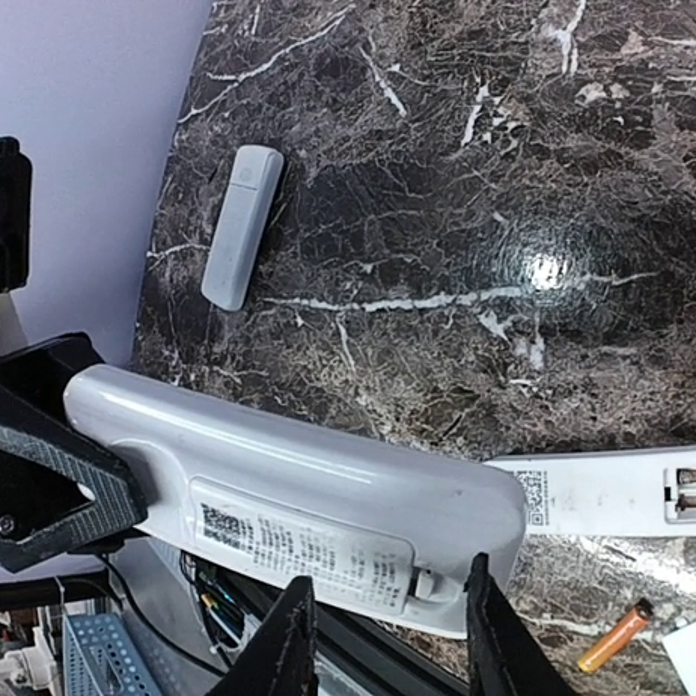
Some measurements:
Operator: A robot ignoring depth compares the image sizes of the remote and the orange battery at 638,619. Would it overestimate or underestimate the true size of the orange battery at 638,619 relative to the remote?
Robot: overestimate
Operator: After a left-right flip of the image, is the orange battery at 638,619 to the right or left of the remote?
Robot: left
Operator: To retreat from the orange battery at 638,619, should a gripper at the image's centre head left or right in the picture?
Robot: left
